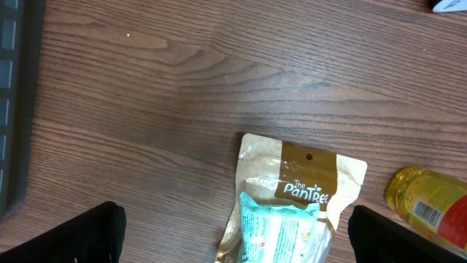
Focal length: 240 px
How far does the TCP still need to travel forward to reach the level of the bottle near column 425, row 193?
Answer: 111 mm
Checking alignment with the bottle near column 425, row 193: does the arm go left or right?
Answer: right
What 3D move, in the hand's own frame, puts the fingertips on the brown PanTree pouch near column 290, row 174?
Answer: right 59 mm, down 74 mm and forward 129 mm
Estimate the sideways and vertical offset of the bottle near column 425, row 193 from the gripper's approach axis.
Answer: right 190 mm and down 85 mm
